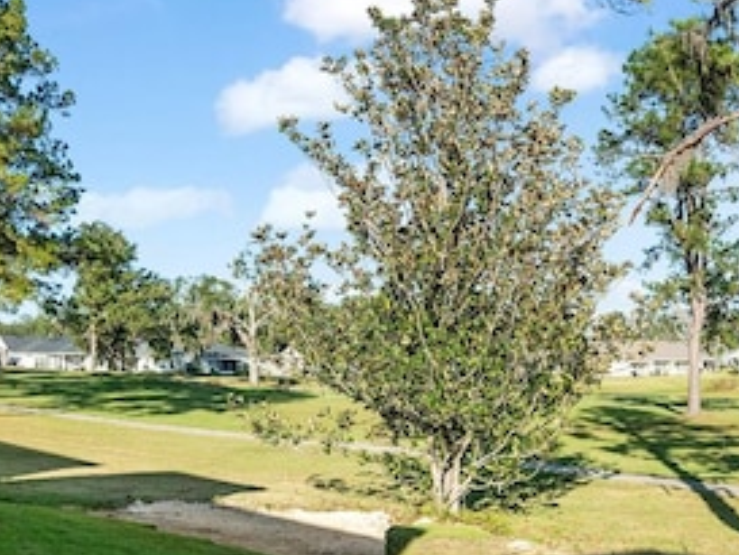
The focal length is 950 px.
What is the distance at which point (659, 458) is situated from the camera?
93.5 ft

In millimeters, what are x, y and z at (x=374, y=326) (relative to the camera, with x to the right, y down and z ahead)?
(127, 781, 15080)

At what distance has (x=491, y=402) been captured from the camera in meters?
14.5

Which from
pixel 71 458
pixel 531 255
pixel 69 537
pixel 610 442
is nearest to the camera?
pixel 69 537

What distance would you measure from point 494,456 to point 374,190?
184 inches

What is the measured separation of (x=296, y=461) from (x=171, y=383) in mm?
39811

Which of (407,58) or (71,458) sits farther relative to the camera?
(71,458)

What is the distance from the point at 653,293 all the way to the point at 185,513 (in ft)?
29.7

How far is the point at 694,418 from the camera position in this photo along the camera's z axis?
4256cm

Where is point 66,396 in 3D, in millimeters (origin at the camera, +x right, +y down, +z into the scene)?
(-15571, 6380, 52308)

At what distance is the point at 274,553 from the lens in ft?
44.8

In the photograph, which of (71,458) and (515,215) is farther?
(71,458)

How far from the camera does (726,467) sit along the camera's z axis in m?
26.2

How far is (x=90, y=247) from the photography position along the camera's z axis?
3805cm

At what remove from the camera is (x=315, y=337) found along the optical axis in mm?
15448

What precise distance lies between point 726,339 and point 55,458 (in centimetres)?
3798

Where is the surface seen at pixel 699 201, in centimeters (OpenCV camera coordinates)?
(431, -100, 1199)

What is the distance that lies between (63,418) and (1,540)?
30.9 m

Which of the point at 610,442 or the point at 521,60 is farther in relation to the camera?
the point at 610,442

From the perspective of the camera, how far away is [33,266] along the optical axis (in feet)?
112

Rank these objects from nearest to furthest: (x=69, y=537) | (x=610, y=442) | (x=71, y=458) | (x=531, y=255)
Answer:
(x=69, y=537) < (x=531, y=255) < (x=71, y=458) < (x=610, y=442)

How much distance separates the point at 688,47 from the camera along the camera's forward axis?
11989 millimetres

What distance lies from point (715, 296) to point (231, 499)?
32.4 metres
